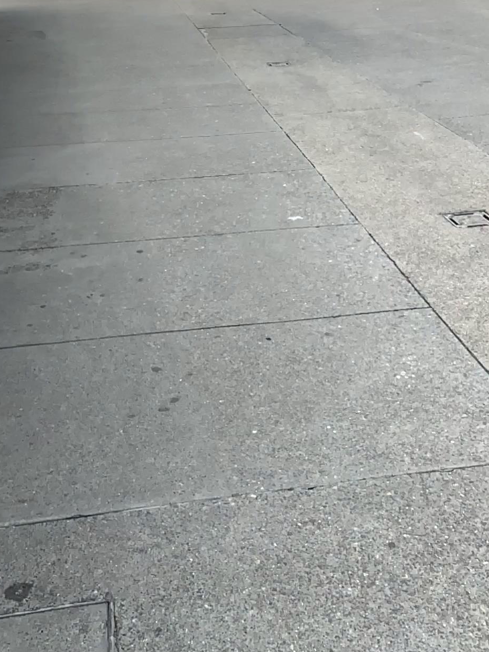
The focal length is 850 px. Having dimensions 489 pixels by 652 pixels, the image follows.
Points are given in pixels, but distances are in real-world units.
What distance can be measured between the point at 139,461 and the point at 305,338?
3.31 feet

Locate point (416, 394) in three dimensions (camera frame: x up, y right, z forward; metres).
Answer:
(-0.24, 0.61, 2.97)

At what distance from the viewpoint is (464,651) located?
1.92 m

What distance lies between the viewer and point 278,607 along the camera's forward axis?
2068 millimetres

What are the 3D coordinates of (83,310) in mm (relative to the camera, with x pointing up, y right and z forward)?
(67, -698, 3701)

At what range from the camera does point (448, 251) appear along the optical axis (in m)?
4.22

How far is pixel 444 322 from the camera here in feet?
11.5

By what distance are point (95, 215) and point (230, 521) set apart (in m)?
2.87

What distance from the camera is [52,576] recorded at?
7.20ft

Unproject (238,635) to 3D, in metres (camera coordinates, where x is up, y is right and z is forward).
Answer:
(-0.73, -0.01, 1.99)

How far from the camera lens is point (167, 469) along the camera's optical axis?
2.62 metres

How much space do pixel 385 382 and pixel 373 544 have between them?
89cm

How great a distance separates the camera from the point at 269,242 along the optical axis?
4.38m

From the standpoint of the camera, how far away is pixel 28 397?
9.94 feet

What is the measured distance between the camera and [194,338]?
3.42 meters

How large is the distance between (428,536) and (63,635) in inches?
38.4
